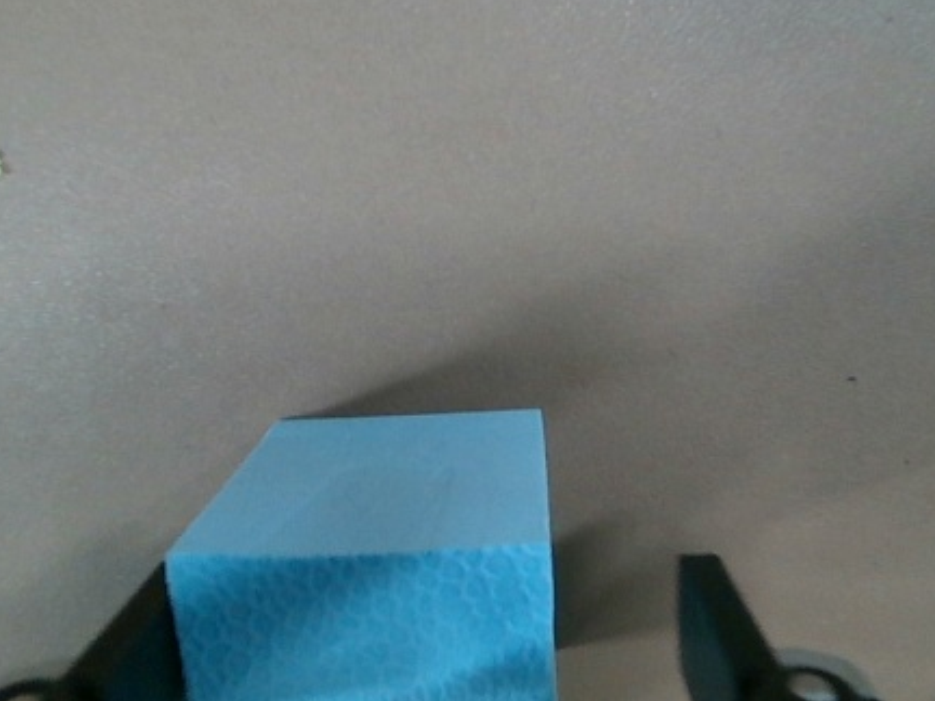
distance from camera to the blue block located at x=369, y=613: 12 centimetres
